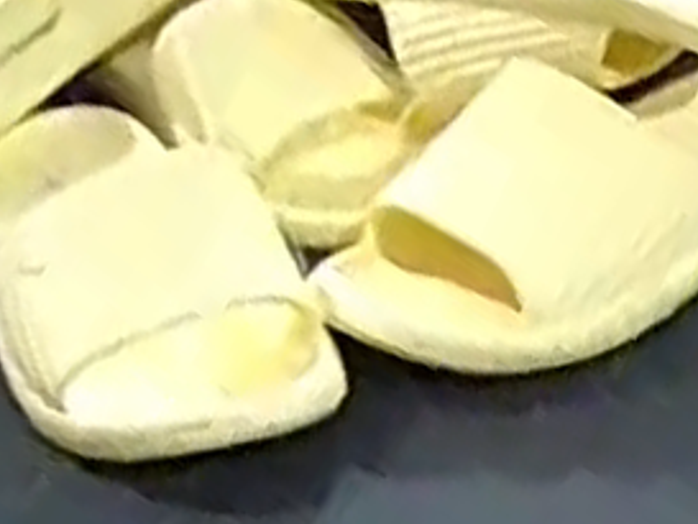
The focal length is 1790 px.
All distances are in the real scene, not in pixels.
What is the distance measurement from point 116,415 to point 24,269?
0.261ft

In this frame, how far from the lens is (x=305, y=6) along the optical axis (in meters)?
0.741

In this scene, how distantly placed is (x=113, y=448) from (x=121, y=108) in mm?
247

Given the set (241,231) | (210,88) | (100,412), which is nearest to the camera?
(100,412)

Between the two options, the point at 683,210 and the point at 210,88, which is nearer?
the point at 683,210

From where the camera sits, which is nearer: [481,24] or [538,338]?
[538,338]

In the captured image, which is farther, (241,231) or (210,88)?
(210,88)

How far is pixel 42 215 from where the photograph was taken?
65.0 cm

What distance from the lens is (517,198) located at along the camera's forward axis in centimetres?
63.5

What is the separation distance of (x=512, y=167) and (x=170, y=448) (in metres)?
0.162

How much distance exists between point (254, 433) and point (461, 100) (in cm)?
16.7

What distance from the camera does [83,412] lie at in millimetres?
585

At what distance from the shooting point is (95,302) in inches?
24.11

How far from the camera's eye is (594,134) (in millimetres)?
641

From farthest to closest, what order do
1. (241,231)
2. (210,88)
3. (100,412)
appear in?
(210,88) → (241,231) → (100,412)

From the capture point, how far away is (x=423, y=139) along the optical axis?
0.684 m

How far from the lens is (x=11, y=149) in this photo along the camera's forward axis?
0.756 m

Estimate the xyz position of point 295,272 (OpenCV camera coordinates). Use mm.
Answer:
(-19, 4, 640)

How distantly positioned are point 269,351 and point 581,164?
13.1 cm

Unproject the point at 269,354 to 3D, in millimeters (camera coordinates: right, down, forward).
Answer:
(-26, 30, 599)

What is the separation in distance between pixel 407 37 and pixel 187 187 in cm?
11.5

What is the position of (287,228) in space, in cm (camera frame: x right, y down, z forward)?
(-2.2, -1.2, 65.1)

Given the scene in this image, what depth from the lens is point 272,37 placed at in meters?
0.735
